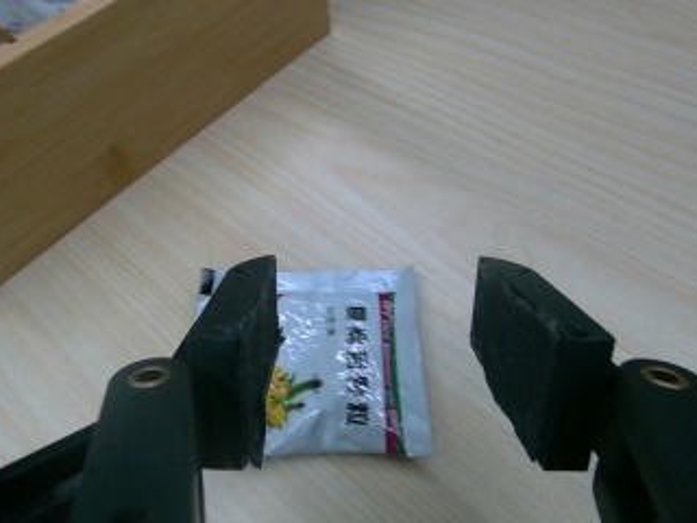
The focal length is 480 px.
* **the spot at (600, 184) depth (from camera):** 0.21 m.
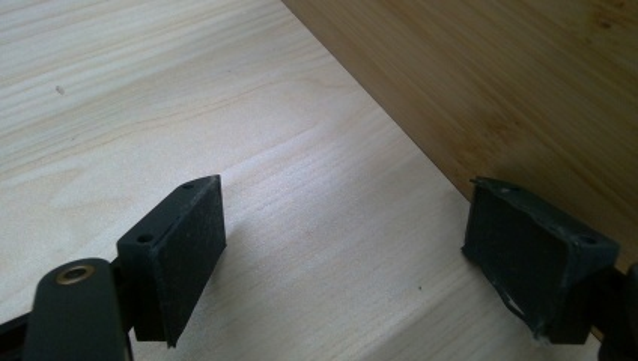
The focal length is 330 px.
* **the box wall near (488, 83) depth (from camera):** 0.12 m.
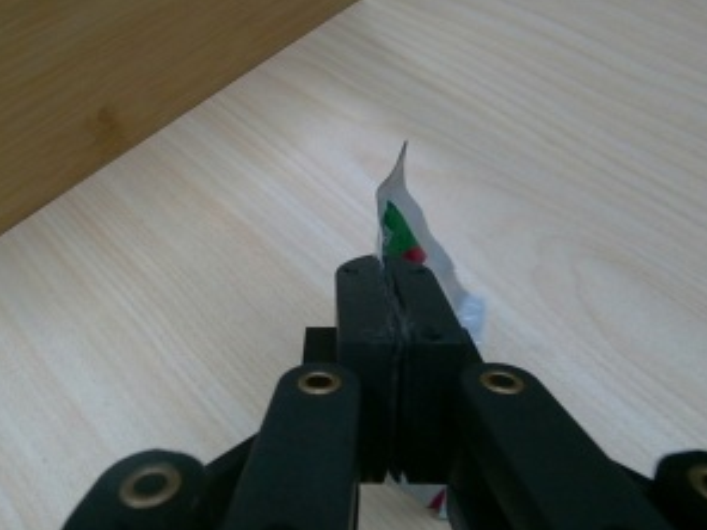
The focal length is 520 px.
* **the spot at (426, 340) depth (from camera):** 0.08 m.
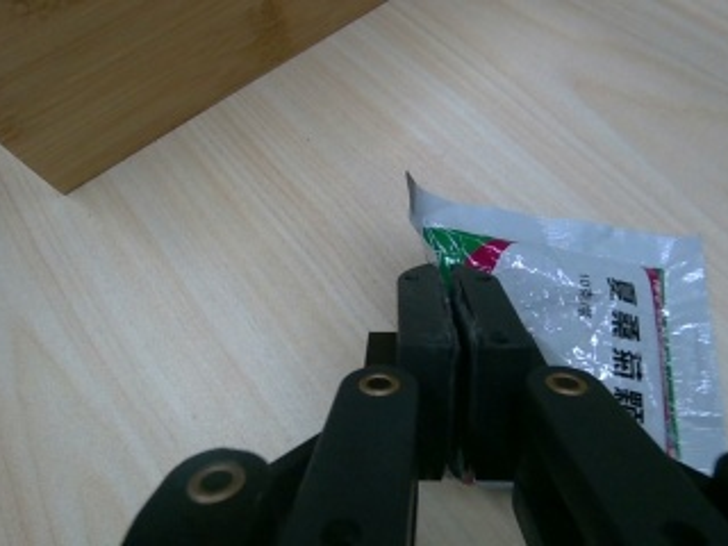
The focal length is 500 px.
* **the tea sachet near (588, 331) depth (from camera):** 0.10 m.
